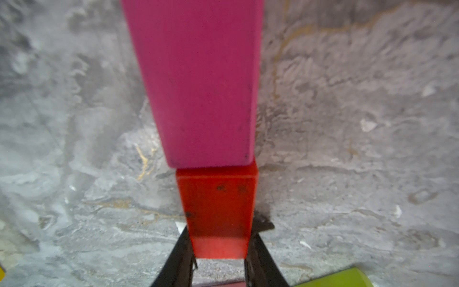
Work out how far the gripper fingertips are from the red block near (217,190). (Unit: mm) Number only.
51
